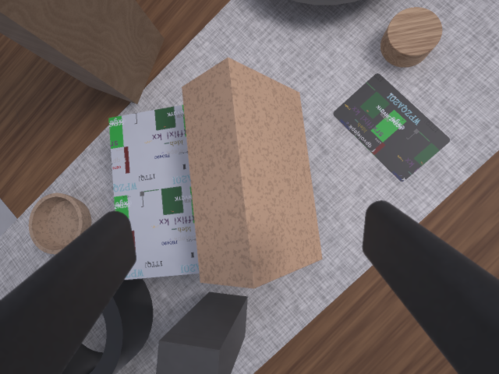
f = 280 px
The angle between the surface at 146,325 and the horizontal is 90°.
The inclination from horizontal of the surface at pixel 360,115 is 0°.
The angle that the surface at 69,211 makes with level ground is 0°.
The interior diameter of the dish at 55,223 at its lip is 5 cm.
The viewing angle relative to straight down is 10°.
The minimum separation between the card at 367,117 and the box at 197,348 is 17 cm.
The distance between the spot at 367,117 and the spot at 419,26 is 8 cm.
